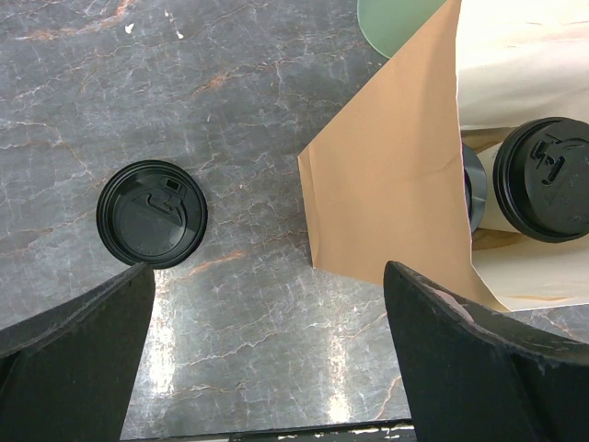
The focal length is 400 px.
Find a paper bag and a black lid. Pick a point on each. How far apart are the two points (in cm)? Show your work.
Paper bag: at (562, 64), depth ≈ 21.9 cm
Black lid: at (153, 215), depth ≈ 34.4 cm
Difference across the image ≈ 27.8 cm
Depth difference = 34.4 − 21.9 = 12.5 cm
Total distance = √(difference across the image² + depth difference²) = √(27.8² + 12.5²) = 30.5 cm
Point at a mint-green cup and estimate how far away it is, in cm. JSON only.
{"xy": [391, 18], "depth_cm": 38.9}
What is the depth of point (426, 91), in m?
0.145
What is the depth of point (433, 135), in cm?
14.4
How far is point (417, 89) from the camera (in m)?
0.150
